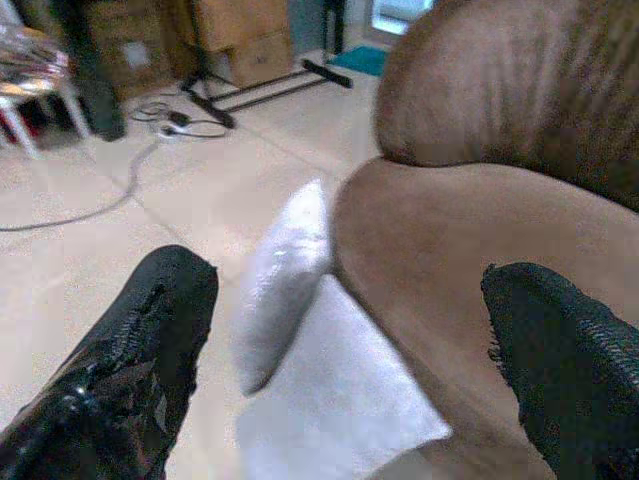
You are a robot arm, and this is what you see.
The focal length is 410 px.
- Tell me: the upright pillow near column 285, row 275 or the surface at column 446, row 393, which is nearer the camera?
- The surface at column 446, row 393.
- Find the distance between the surface at column 461, row 412 and the camera. [centimetres]
- Around 51.7 centimetres.
- Along the optical axis, what's the offset from the surface at column 417, row 378 to the surface at column 372, row 243 in centimetres?
- Around 10.0 centimetres.
- Quick check: how far is the surface at column 370, row 231 from the upright pillow near column 285, row 275 in centimetres?
- Around 15.7 centimetres.
- which is nearer, the surface at column 370, row 231 or the surface at column 504, row 462
- The surface at column 504, row 462.
- How far do you reckon the surface at column 461, row 412 is from the surface at column 446, row 393 in centimetres?
- Around 2.8 centimetres.
- Judge whether the surface at column 352, row 313 lies more than 27 centimetres away from the camera. Answer yes or no.
- Yes.
